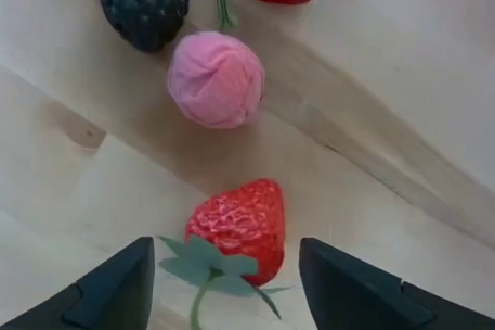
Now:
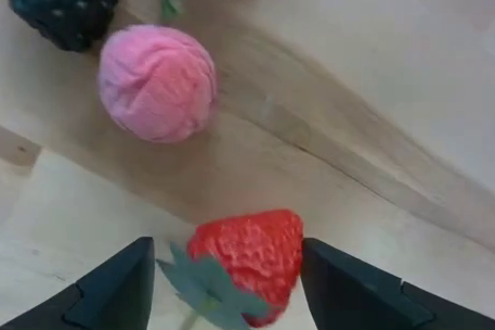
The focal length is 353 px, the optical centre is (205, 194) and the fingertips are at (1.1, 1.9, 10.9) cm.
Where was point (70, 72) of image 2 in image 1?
[139, 70]
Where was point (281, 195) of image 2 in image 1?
[310, 188]
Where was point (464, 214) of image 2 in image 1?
[475, 217]
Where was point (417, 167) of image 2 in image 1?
[433, 171]
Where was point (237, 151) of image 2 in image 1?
[274, 146]
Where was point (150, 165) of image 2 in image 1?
[197, 154]
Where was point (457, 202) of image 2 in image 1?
[469, 206]
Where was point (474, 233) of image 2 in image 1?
[485, 237]
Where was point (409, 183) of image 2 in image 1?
[426, 186]
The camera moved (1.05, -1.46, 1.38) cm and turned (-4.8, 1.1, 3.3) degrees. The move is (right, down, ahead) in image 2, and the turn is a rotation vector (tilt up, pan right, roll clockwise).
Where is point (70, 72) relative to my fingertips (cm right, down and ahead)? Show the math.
In image 1: (139, 70)
Lens distortion: small
With the camera's turn undone = (139, 70) rotated by (4.8, -1.1, -3.3) degrees = (121, 40)
Disparity in x = 121 − 70 = 51 px
Pixels from centre = 121 − 205 = -84 px
Depth = (focal length × move right − pixels from centre × move ahead) / disparity = (353 × 1.05 − (-84) × 1.38) / 51 = (370.65 − (-115.92)) / 51 = 486.57 / 51 = 9.5 cm
Right of the camera = (x − centre x) × depth / focal length = (70 − 205) × 9.5 / 353 = -3.6 cm
Down from the camera = (y − centre y) × depth / focal length = (72 − 194) × 9.5 / 353 = -3.3 cm
Offset = (right, down, depth) − fingertips = (-3.6, -3.3, 9.5) − (1.1, 1.9, 10.9) = (-4.7, -5.2, -1.4) cm
Is that point where the fingertips would close? no
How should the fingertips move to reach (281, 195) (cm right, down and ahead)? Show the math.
In image 1: (310, 188)
Lens distortion: small
With the camera's turn undone = (310, 188) rotated by (4.8, -1.1, -3.3) degrees = (302, 153)
Disparity in y = 153 − 195 = -42 px
Pixels from centre = 153 − 194 = -41 px
Depth = (focal length × move down − pixels from centre × move ahead) / disparity = (353 × (-1.46) − (-41) × 1.38) / (-42) = (-515.38 − (-56.58)) / (-42) = -458.8 / (-42) = 10.9 cm
Right of the camera = (x − centre x) × depth / focal length = (281 − 205) × 10.9 / 353 = 2.3 cm
Down from the camera = (y − centre y) × depth / focal length = (195 − 194) × 10.9 / 353 = 0.0 cm
Offset = (right, down, depth) − fingertips = (2.3, 0.0, 10.9) − (1.1, 1.9, 10.9) = (1.2, -1.9, 0.0) cm
Is that point where the fingertips would close? maybe
